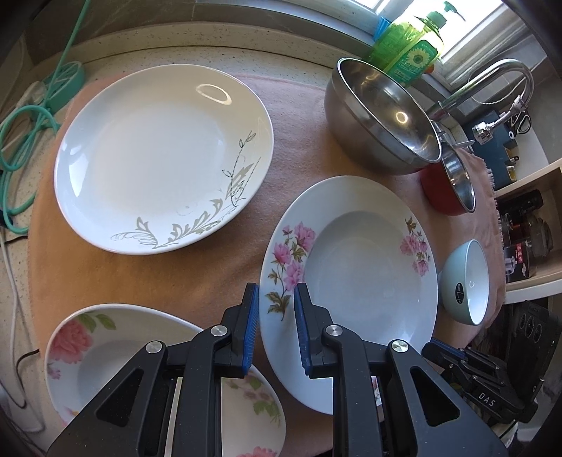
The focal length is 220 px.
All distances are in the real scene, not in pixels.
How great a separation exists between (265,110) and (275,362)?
18.6 centimetres

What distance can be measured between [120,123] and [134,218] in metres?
0.095

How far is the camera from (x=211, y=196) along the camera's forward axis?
152 millimetres

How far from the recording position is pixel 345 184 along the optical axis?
172 millimetres

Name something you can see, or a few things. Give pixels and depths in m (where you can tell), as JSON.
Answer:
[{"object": "rose-patterned plate", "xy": [106, 358]}, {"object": "red bowl", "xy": [446, 189], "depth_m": 0.202}, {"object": "faucet", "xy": [484, 78]}, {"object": "steel bowl", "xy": [382, 115], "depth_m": 0.204}, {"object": "green soap bottle", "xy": [407, 46]}]

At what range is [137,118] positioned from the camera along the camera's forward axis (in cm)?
14.7

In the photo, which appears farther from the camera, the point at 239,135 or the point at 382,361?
the point at 239,135

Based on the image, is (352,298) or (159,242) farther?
(352,298)

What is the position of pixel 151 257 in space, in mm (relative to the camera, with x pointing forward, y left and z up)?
(133, 88, -16)

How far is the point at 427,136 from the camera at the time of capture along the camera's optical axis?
19.1 cm

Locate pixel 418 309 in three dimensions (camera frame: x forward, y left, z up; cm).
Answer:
(17.9, -14.8, -7.8)

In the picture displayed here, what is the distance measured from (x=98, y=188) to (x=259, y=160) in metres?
0.129

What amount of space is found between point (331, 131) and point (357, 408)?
22.8 centimetres

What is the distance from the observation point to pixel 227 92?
0.160 m

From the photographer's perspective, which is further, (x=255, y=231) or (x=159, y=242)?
(x=255, y=231)

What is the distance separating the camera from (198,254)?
144mm

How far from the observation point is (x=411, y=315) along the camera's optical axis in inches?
7.03

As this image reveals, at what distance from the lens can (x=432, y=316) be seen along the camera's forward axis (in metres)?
0.175
